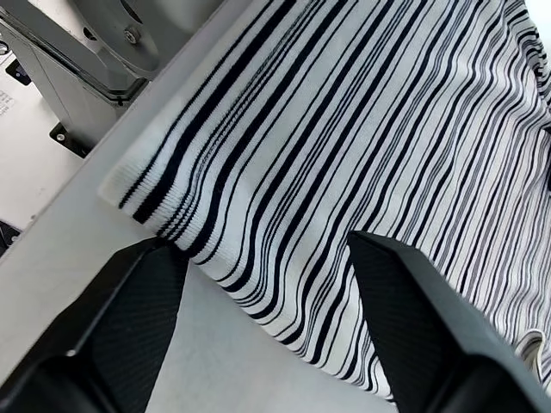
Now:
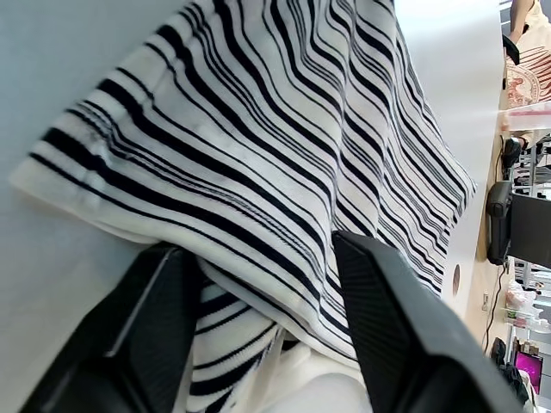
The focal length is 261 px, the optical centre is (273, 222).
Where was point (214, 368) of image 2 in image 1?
out of view
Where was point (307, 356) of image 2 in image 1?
out of view
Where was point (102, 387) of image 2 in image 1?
on the gripper
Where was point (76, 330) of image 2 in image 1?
on the gripper
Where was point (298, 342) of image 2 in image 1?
out of view
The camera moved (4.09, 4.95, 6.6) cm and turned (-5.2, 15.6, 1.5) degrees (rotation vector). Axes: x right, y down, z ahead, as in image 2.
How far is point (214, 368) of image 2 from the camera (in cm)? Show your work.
In image 1: out of view, so can't triangulate
Estimated depth ~ 8.6 cm
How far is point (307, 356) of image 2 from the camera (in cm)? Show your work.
In image 1: out of view, so can't triangulate
Estimated depth ~ 11.7 cm
